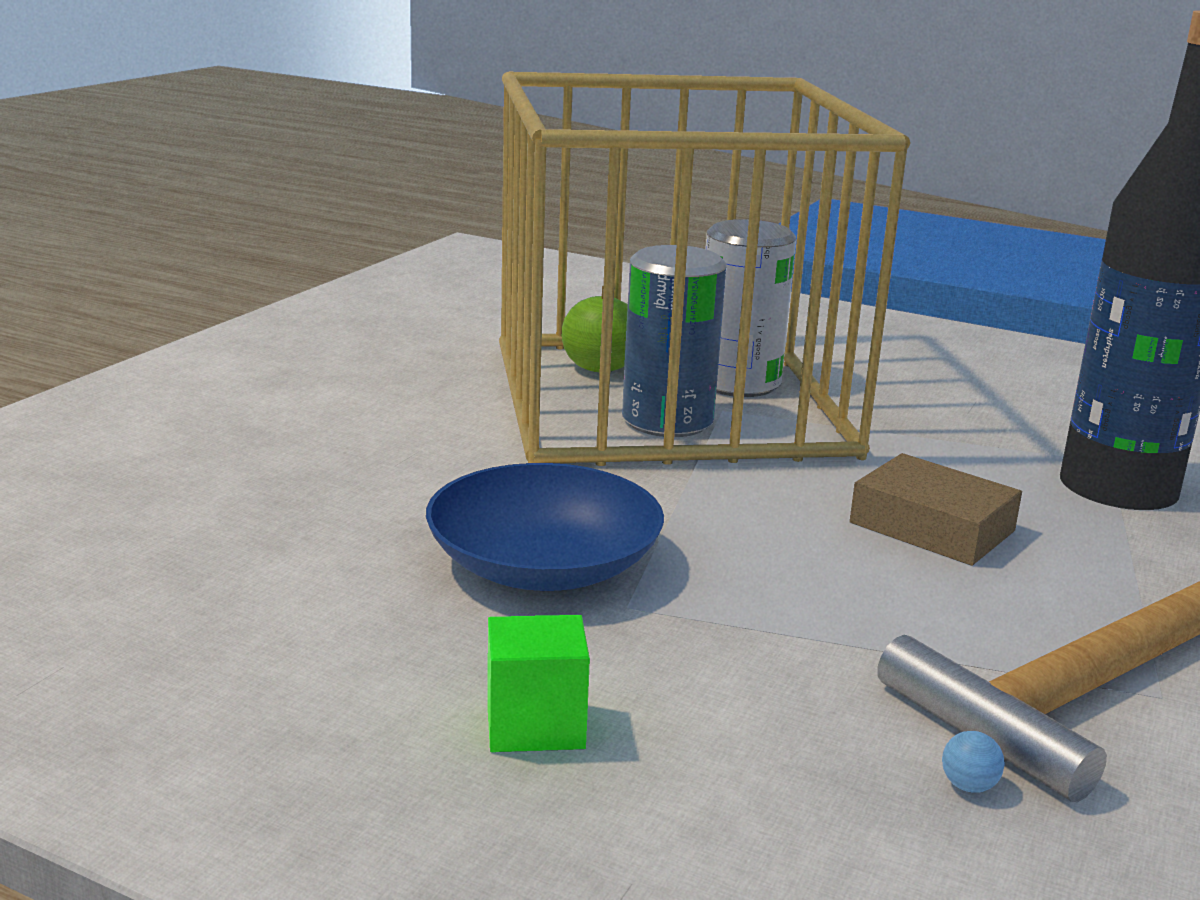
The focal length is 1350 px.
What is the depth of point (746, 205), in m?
4.286
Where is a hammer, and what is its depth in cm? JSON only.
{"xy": [1041, 689], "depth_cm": 63.0}
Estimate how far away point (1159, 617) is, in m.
0.690
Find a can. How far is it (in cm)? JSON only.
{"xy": [763, 304], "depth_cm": 98.7}
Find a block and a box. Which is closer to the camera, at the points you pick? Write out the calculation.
Block: pixel (537, 683), depth ~ 59.1 cm
Box: pixel (935, 508), depth ~ 78.9 cm
Comparison: 59.1 < 78.9
Closer to the camera: block
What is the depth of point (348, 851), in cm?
54.0
